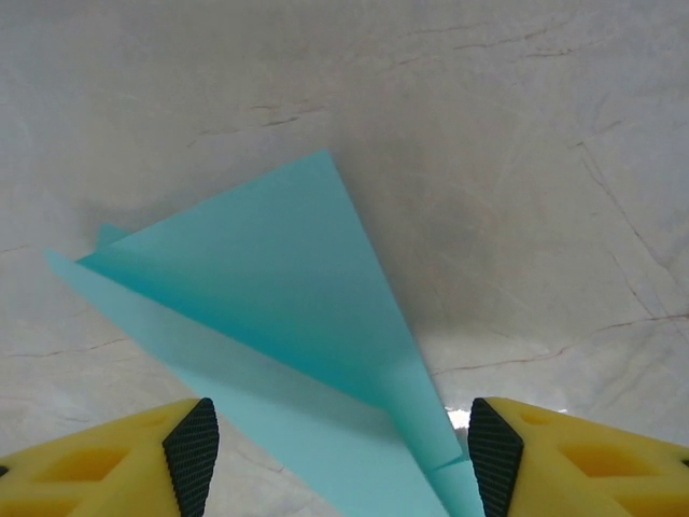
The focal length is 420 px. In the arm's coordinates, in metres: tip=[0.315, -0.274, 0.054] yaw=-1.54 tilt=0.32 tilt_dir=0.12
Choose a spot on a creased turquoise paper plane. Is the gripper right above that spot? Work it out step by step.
Creased turquoise paper plane: pixel (256, 291)
Where the gripper would land: (344, 361)
Gap right in the image: about -0.025 m
Gap up in the image: about 0.021 m
Image right, in the arm's axes = (cos(yaw), sin(yaw)) = (cos(-1.54), sin(-1.54)) = (0.031, -1.000)
Image up, in the arm's axes = (-sin(yaw), cos(yaw)) = (1.000, 0.031)
Move = gap right * image right + gap up * image up = -0.025 * (0.031, -1.000) + 0.021 * (1.000, 0.031) = (0.020, 0.026) m
Goal = tip + move = (0.315, -0.274) + (0.020, 0.026) = (0.335, -0.248) m
Length of the move = sqrt(0.020^2 + 0.026^2) = 0.033 m
Lined up (within 0.02 m)? 0.033 >= 0.02, so no
